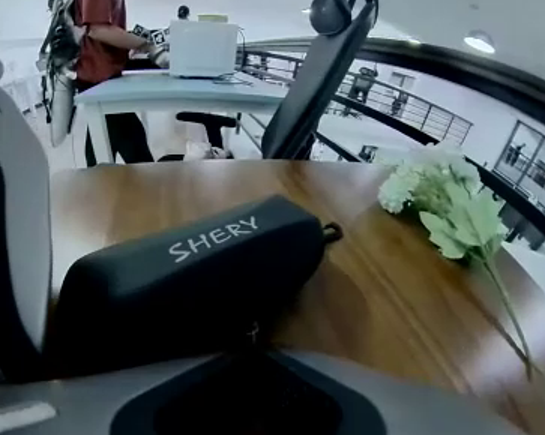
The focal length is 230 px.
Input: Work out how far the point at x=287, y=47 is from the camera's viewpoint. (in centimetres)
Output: about 107.3 centimetres
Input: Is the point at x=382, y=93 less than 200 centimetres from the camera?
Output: no
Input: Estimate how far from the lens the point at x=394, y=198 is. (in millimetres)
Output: about 255 millimetres
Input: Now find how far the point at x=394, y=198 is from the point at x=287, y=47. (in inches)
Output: about 47.6 inches
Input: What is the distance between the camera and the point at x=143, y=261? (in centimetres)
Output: about 9.6 centimetres
